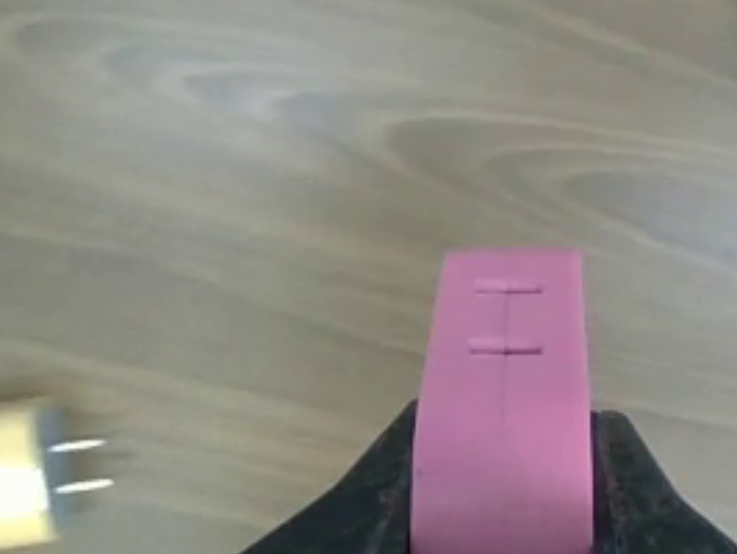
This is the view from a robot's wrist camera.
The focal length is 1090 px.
nearer to lens (the spot at pixel x=453, y=245 / the spot at pixel x=561, y=272): the spot at pixel x=561, y=272
viewer distance to the spot at pixel x=380, y=40: 34.2 cm
the spot at pixel x=54, y=281 distance from viewpoint: 35.0 cm
the spot at pixel x=198, y=222 depth (from camera): 34.8 cm
the spot at pixel x=453, y=245 ↔ the spot at pixel x=314, y=411 distance: 6.9 cm
the spot at pixel x=314, y=411 depth estimate: 35.4 cm
